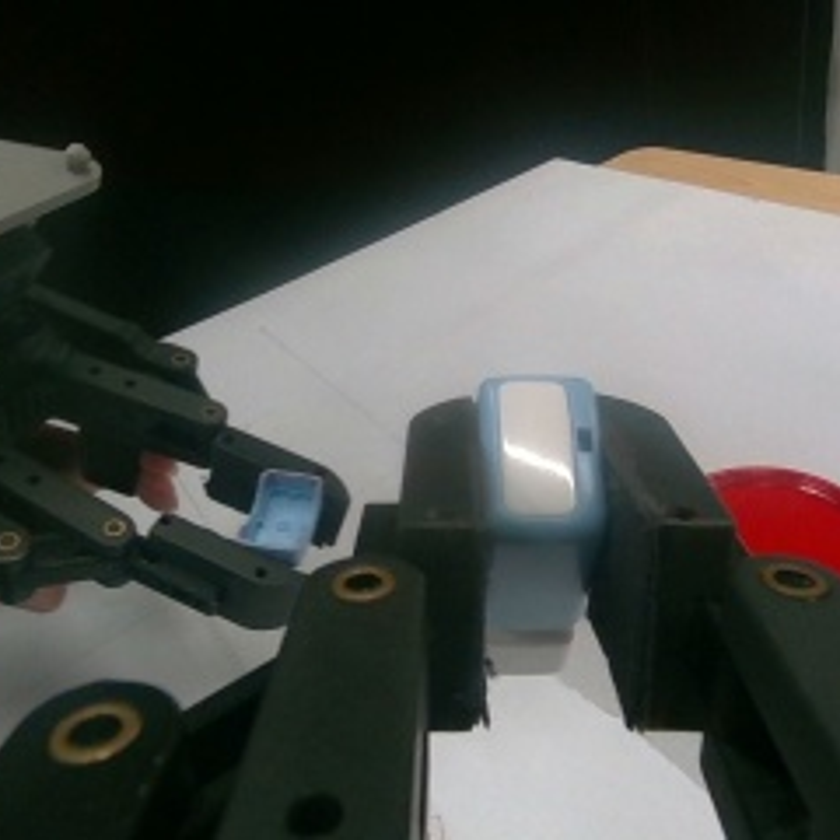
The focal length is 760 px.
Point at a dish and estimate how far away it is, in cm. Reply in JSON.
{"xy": [803, 526], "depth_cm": 24.7}
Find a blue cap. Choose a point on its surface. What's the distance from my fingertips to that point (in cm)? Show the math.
Where the fingertips would meet: at (523, 477), depth ~ 11.2 cm
Blue cap: at (285, 509), depth ~ 19.3 cm
Forward = object depth - fingertip depth = 19.3 - 11.2 = 8.1 cm
Right of the fingertips ~ -5.4 cm
Down from the fingertips ~ 1.4 cm
Total distance = sqrt(forward**2 + right**2 + down**2) = sqrt(8.1**2 + (-5.4)**2 + 1.4**2) = 9.8 cm
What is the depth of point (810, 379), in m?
0.328
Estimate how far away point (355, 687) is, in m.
0.058
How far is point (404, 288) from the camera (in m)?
0.489
